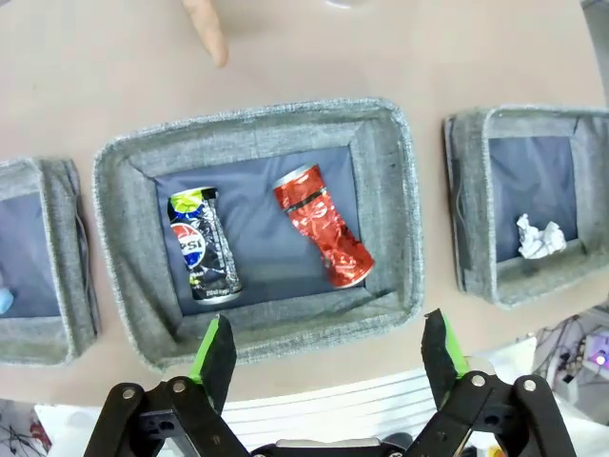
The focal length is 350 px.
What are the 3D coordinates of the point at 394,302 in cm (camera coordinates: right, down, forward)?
(9.4, 7.3, 36.0)

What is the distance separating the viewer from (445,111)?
0.379 m

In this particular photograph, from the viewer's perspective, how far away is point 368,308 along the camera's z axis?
1.155ft

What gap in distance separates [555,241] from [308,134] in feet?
1.100

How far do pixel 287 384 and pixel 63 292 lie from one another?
276mm

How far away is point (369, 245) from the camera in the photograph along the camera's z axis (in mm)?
377

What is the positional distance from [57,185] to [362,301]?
350mm

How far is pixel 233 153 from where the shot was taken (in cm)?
34.3

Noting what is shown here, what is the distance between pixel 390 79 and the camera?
0.366 metres

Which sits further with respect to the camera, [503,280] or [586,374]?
[586,374]

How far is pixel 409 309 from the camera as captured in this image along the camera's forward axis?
333 millimetres

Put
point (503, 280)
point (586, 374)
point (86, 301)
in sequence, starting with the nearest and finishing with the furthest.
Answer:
point (86, 301), point (503, 280), point (586, 374)

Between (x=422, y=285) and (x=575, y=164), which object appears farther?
(x=575, y=164)

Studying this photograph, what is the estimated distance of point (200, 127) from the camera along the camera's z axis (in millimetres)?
281

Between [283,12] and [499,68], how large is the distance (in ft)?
0.962

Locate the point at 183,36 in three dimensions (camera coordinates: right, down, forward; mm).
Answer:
(-140, -223, 328)

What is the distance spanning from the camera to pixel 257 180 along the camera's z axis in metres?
0.355

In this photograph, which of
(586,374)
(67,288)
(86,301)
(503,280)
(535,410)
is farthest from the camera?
(586,374)

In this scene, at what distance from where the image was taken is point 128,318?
0.917ft

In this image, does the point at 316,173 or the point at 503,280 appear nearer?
the point at 316,173

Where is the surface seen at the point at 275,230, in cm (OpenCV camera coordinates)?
(-3.4, -0.4, 36.5)

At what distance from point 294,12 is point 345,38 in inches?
2.64

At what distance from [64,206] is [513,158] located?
0.536 meters
